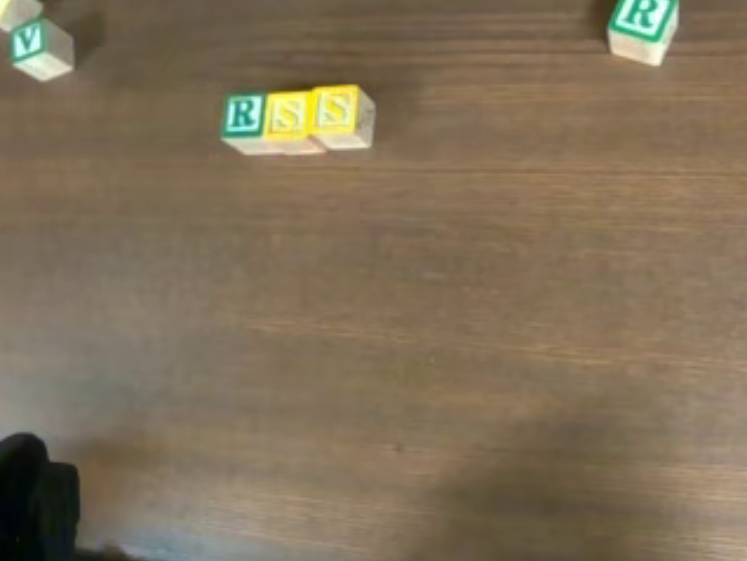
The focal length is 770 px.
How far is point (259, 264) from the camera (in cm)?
48.6
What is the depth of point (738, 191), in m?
0.414
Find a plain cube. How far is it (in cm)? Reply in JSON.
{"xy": [41, 41], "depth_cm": 54.6}
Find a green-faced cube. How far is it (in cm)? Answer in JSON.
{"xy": [647, 17], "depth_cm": 42.2}
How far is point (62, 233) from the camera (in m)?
0.535
